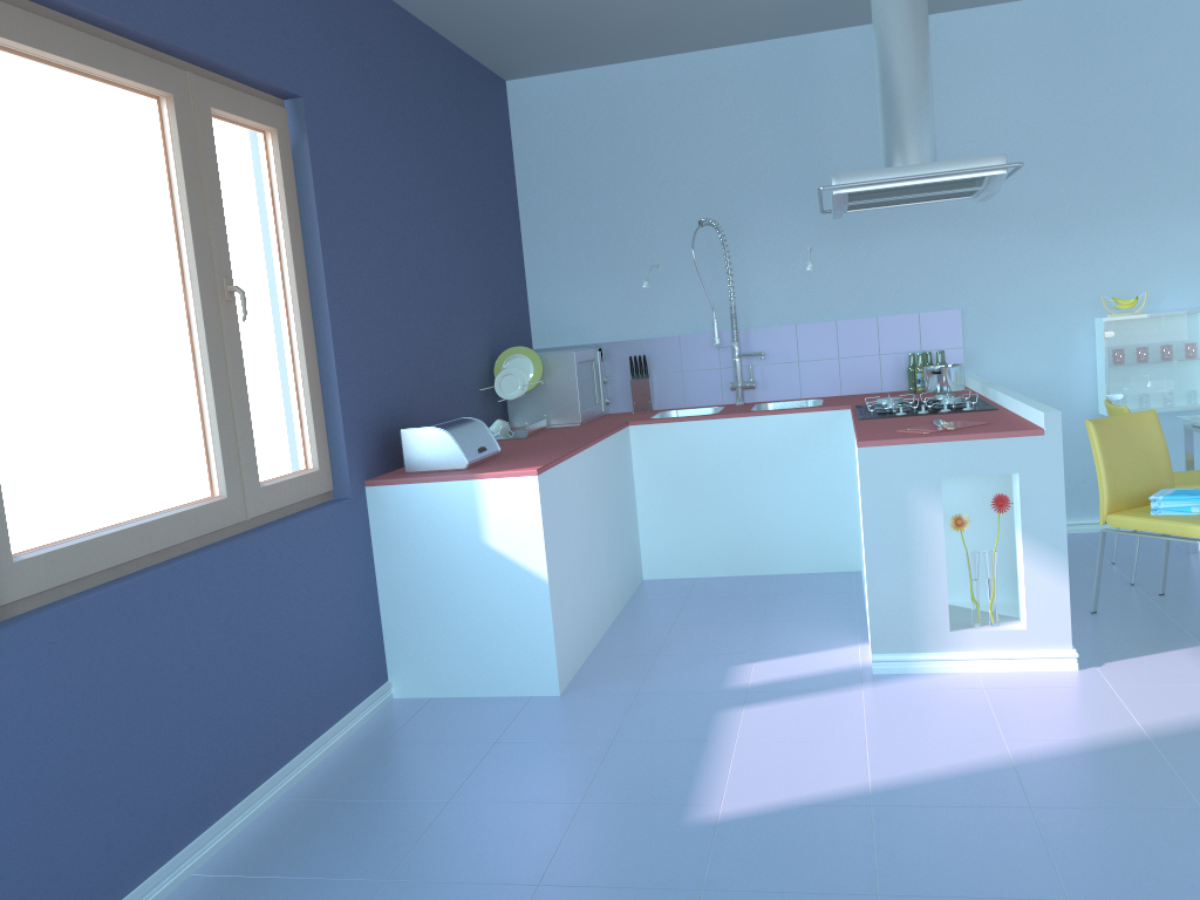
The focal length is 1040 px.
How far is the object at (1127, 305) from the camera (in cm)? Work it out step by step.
Opposite edges: (1103, 307), (1146, 303)
Physical size ≈ 19.9 cm
Apparent size = √((1146 - 1103)² + (307 - 303)²) = 43 px
Distance = focal length × physical size / apparent size = 1040 × 19.9 / 43 = 481.3 cm
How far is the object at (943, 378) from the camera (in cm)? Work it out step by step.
Opposite edges: (923, 378), (964, 378)
Physical size ≈ 16.6 cm
Apparent size = 964 - 923 = 41 px
Distance = focal length × physical size / apparent size = 1040 × 16.6 / 41 = 421.1 cm
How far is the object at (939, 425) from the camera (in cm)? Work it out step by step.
Opposite edges: (901, 432), (980, 420)
Physical size ≈ 26.3 cm
Apparent size = √((980 - 901)² + (432 - 420)²) = 80 px
Distance = focal length × physical size / apparent size = 1040 × 26.3 / 80 = 341.9 cm
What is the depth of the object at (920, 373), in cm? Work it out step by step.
Opposite edges: (921, 351), (920, 393)
Physical size ≈ 19.7 cm
Apparent size = √((921 - 920)² + (393 - 351)²) = 42 px
Distance = focal length × physical size / apparent size = 1040 × 19.7 / 42 = 487.8 cm
